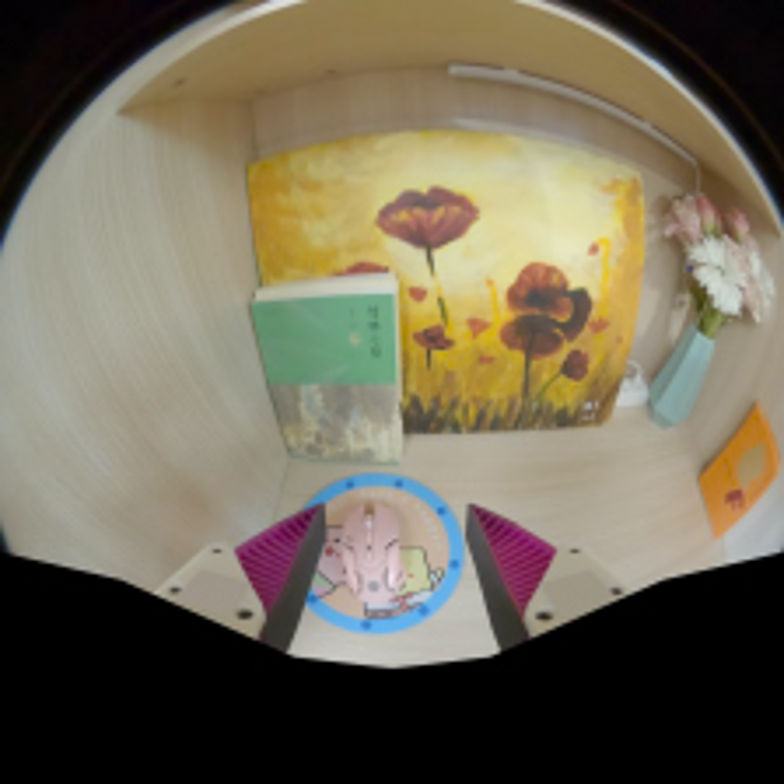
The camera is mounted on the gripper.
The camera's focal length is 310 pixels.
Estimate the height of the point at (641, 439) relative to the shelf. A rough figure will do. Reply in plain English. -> Measured up from the shelf, the point at (641, 439) is at 0 mm.
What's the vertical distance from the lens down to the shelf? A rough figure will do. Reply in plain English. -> The camera is 364 mm above the shelf.
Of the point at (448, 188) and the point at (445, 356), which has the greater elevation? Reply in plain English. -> The one that's higher is the point at (448, 188).
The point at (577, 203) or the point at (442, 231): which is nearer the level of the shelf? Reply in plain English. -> Of the point at (577, 203) and the point at (442, 231), the point at (442, 231) is lower.
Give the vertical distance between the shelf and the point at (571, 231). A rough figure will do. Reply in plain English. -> The point at (571, 231) is 287 mm above the shelf.
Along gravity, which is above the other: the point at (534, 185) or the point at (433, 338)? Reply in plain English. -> Of the point at (534, 185) and the point at (433, 338), the point at (534, 185) is higher.
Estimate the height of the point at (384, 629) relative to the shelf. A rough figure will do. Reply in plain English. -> Relative to the shelf, the height of the point at (384, 629) is 0 mm.
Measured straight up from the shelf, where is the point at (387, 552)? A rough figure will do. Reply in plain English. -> Measured up from the shelf, the point at (387, 552) is at 37 mm.
